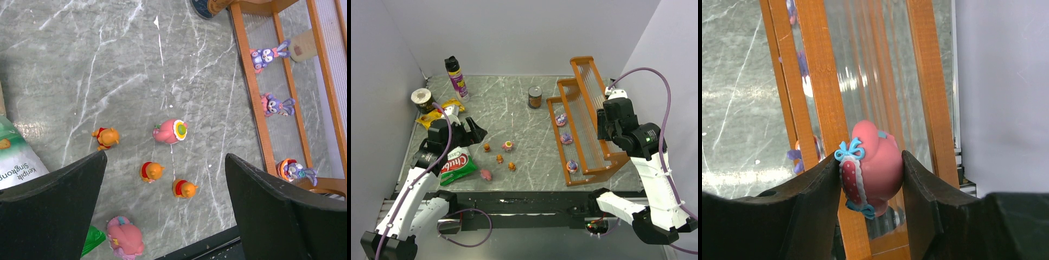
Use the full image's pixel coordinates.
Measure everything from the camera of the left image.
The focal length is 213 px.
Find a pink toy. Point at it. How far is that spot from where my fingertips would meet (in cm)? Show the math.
Where the fingertips would meet: pixel (164, 156), depth ≈ 14.9 cm
Pink toy: pixel (125, 238), depth ≈ 27.2 cm
Forward = object depth - fingertip depth = 27.2 - 14.9 = 12.3 cm
Right of the fingertips ≈ -5.4 cm
Down from the fingertips ≈ 12.1 cm
Distance = √(forward² + right² + down²) = √(12.3² + (-5.4)² + 12.1²) = 18.1 cm
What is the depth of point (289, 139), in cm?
57.9
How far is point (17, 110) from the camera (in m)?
0.27
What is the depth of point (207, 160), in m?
0.42
